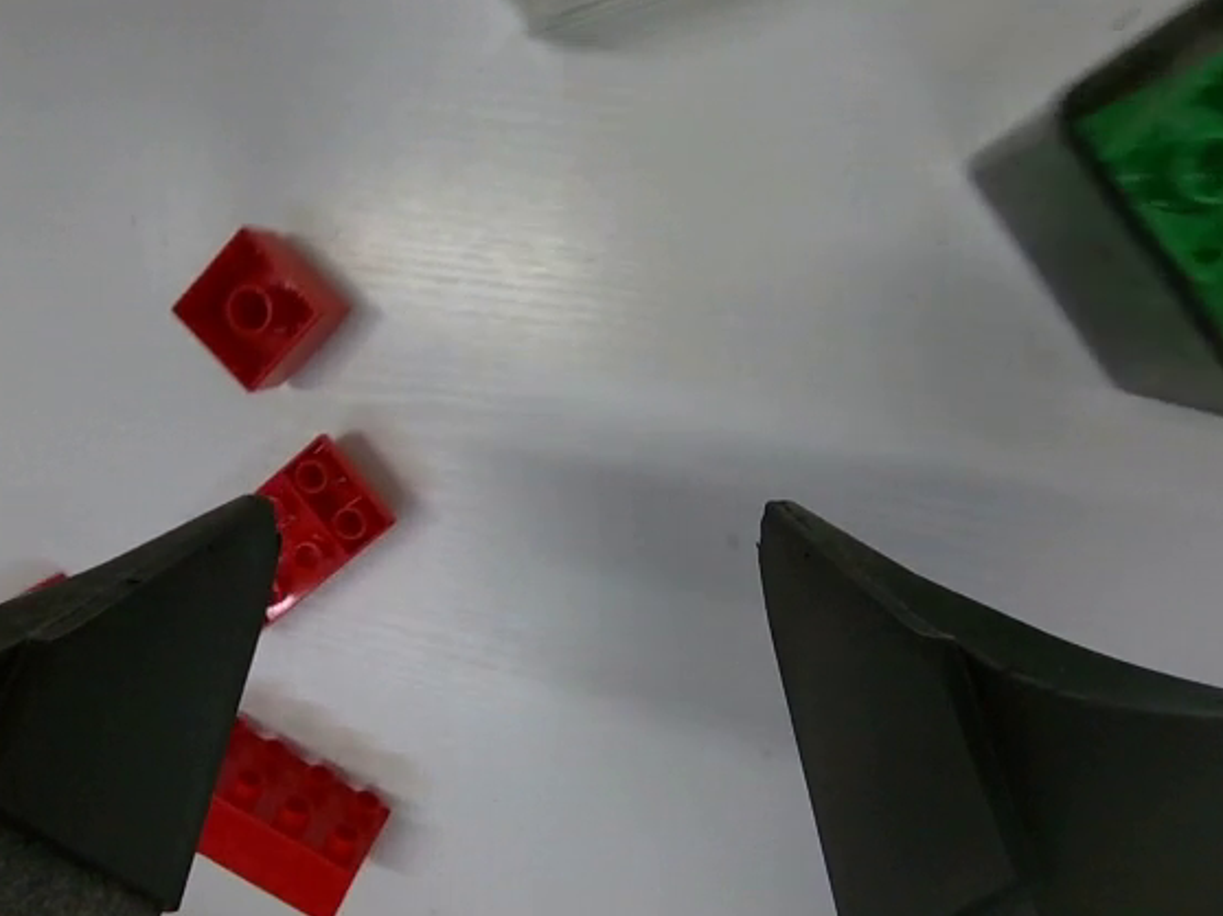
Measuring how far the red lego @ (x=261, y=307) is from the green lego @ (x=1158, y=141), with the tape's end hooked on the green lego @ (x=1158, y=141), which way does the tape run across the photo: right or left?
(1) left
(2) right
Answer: (1)
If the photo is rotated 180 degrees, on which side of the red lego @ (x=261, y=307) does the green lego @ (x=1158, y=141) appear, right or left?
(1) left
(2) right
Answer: (1)
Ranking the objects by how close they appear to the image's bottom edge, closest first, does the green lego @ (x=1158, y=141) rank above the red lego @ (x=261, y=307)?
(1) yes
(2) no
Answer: (2)
